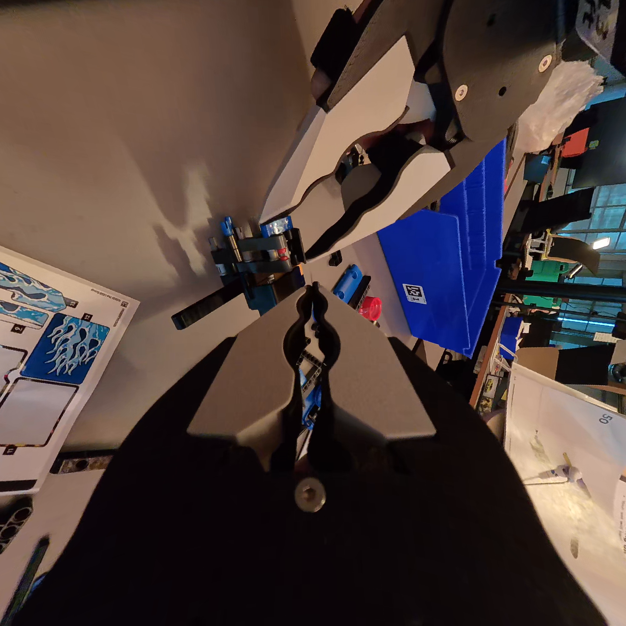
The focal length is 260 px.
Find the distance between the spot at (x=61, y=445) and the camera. 14.2 centimeters
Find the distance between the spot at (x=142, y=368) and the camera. 16.7 centimeters
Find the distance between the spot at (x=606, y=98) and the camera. 398.5 centimeters
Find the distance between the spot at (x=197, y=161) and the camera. 17.1 centimeters
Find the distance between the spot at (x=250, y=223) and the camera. 20.0 centimeters
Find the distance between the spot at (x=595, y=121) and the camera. 295.2 centimeters
